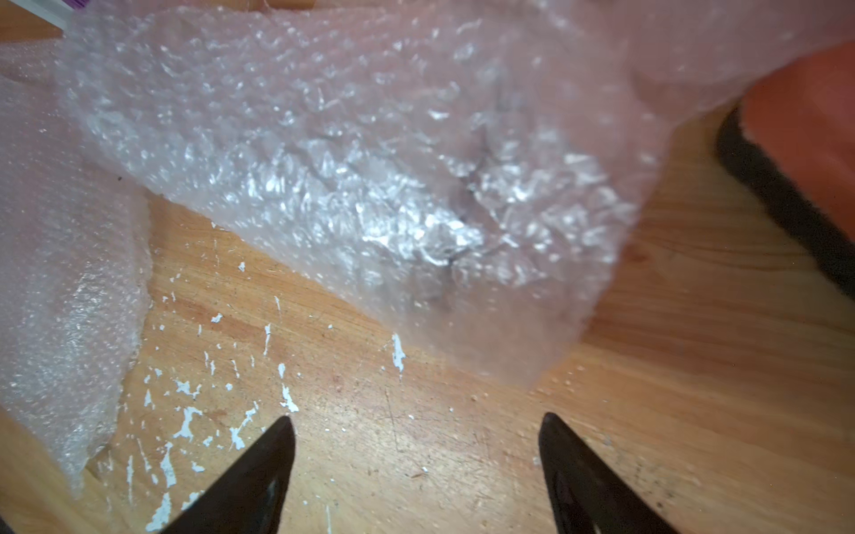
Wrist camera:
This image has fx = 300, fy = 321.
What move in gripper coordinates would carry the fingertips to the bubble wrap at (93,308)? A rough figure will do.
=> 32 cm to the left, 8 cm down, 17 cm forward
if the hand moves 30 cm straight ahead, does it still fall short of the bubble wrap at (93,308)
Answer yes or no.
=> No
